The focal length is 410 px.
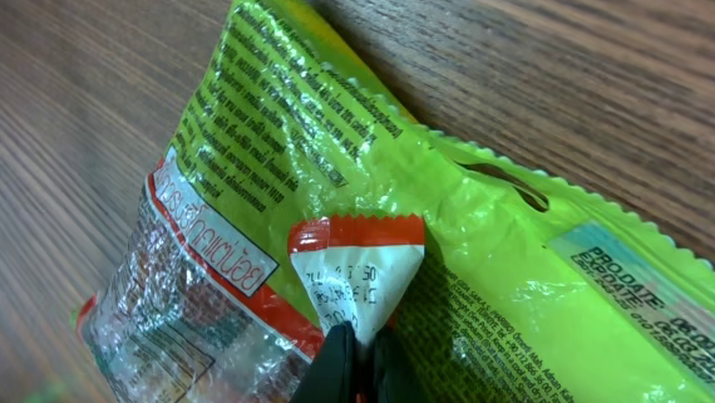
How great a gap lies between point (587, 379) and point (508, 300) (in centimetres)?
2.1

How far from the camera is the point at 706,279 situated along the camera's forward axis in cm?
7.2

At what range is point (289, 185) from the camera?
0.327 feet

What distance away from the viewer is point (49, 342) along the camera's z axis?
8.46 inches

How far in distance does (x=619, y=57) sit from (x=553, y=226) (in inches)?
1.39

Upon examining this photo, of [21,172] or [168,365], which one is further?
[21,172]

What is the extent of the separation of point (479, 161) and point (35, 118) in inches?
7.99

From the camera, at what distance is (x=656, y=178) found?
0.078 metres

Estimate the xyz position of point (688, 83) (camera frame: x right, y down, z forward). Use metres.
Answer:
(0.061, -0.022, 0.073)

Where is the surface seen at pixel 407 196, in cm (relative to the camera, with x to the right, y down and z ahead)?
(1.1, -0.1, 9.0)

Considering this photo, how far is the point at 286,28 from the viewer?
0.094 metres

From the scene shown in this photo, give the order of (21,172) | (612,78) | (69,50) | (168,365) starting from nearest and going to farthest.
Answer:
1. (612,78)
2. (168,365)
3. (69,50)
4. (21,172)

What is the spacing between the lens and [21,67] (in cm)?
18.6

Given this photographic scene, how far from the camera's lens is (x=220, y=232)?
0.106 m

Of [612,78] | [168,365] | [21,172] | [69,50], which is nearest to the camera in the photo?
[612,78]

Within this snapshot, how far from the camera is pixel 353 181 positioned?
93 mm

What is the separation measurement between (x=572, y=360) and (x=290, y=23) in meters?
0.095

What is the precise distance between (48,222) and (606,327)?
0.230m

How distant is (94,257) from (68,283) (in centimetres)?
3.0

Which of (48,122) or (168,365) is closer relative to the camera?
(168,365)

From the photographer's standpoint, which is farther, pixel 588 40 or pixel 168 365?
pixel 168 365

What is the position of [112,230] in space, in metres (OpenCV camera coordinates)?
(-0.102, 0.012, 0.170)

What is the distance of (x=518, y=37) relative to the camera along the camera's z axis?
86mm
